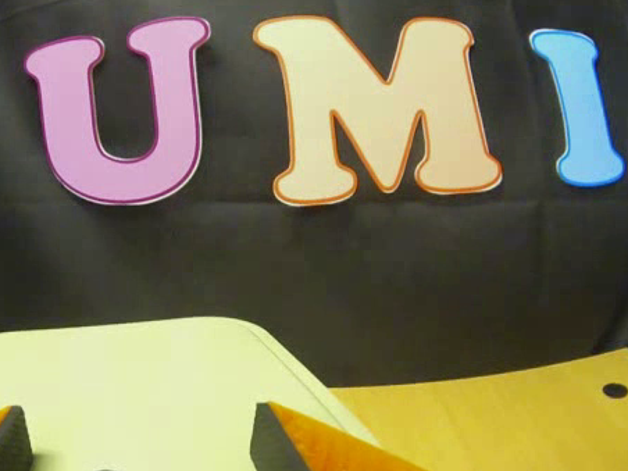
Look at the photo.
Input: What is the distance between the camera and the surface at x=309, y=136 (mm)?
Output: 579 millimeters
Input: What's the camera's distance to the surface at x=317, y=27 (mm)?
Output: 562 millimeters
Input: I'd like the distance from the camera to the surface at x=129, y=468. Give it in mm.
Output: 127 millimeters
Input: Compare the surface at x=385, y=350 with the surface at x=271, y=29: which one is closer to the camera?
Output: The surface at x=271, y=29
